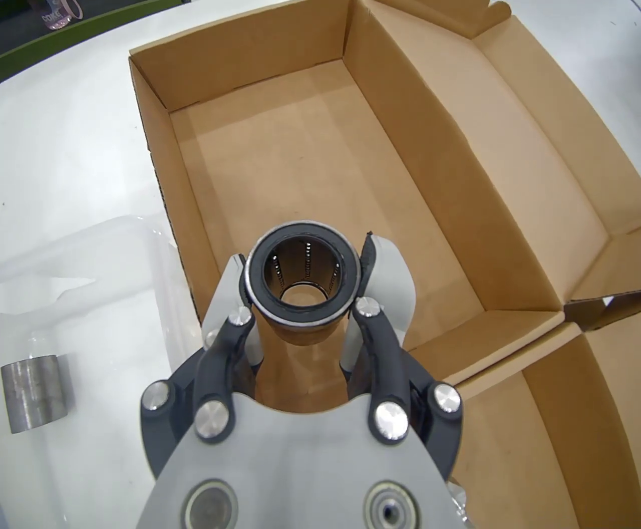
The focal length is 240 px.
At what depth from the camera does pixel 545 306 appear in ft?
0.484

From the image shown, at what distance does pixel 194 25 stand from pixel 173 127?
0.535ft

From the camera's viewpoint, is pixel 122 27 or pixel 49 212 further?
pixel 122 27

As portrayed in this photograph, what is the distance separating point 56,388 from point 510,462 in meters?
0.377

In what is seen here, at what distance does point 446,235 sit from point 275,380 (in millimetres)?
193

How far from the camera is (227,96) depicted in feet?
0.820

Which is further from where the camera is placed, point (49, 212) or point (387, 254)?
point (49, 212)

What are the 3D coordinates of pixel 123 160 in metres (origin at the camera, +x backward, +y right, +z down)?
(-0.236, -0.193, -0.095)

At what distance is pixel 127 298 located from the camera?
203mm

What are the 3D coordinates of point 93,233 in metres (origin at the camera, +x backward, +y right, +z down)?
(-0.218, -0.208, -0.020)

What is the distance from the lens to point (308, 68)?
260 millimetres

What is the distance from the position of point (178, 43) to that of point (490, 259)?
1.023 feet

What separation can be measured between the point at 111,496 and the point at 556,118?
1.871ft

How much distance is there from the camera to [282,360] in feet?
0.620

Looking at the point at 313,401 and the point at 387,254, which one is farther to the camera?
the point at 313,401

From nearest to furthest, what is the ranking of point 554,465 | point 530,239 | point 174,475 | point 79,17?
point 174,475
point 530,239
point 554,465
point 79,17

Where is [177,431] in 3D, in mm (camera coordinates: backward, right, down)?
(-61, -36, 48)

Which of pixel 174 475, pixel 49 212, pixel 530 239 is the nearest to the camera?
pixel 174 475

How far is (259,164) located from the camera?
0.232 meters

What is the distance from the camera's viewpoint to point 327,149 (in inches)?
9.32

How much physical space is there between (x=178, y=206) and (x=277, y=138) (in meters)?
0.121

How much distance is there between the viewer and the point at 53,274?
208 mm

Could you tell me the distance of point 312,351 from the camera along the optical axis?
0.191m
